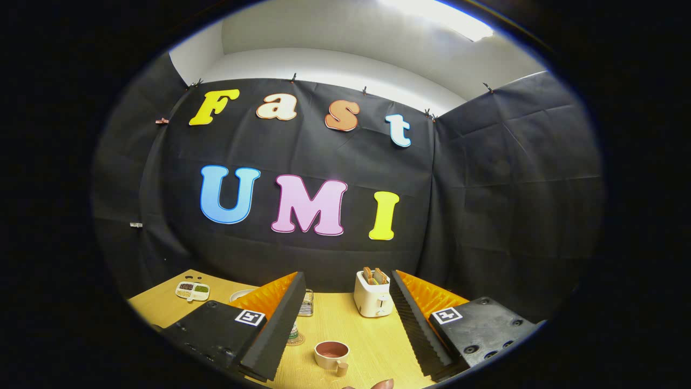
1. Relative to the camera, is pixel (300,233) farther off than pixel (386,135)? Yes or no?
no
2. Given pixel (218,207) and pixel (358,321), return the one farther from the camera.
pixel (218,207)
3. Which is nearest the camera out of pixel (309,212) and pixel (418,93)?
pixel (309,212)
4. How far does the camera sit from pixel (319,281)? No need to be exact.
78 cm
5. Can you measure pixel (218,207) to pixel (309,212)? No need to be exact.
45 cm
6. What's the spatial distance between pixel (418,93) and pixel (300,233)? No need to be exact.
183 cm
